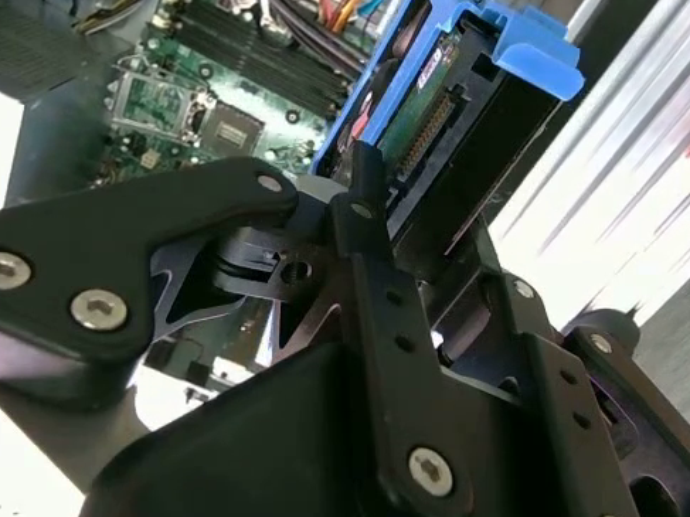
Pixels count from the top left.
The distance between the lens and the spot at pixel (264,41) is 16.1 in.
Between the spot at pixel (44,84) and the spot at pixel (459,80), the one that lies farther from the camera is the spot at pixel (44,84).
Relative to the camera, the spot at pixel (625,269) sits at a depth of 20.2 in.
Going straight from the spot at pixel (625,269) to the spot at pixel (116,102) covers 18.2 in.
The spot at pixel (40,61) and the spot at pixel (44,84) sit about 1.2 in from each other.
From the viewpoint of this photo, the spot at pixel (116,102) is 16.9 in away.
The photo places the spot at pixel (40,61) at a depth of 13.9 in.
